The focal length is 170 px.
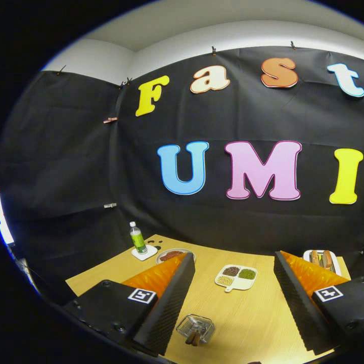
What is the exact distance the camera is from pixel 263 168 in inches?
25.01

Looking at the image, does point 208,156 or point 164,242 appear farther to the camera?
point 164,242

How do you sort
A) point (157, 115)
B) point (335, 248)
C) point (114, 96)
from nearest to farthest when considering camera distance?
point (335, 248)
point (157, 115)
point (114, 96)

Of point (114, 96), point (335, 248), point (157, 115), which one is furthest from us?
point (114, 96)

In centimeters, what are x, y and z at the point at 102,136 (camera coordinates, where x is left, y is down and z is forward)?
(62.3, -37.6, 110.5)

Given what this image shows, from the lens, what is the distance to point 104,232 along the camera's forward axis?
1141mm

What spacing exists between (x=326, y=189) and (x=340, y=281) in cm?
66.5

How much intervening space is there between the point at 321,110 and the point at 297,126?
0.145 metres

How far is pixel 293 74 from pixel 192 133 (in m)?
0.595

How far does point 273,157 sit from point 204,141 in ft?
1.100

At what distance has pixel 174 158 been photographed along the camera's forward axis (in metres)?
0.892

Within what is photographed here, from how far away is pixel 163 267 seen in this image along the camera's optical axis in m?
0.121

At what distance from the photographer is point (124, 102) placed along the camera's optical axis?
1.067 m

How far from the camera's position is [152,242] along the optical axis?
0.992m

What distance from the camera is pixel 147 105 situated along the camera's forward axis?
93.3cm

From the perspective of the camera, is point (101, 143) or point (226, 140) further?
point (101, 143)

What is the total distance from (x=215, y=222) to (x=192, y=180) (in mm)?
282

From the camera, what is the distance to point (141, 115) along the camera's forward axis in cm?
98.0

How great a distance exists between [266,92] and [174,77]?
548 millimetres

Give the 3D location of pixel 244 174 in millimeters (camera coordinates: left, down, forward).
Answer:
(-273, -41, 693)

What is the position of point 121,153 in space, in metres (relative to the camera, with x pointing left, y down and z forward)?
(0.468, -0.237, 1.169)

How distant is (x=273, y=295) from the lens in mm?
375
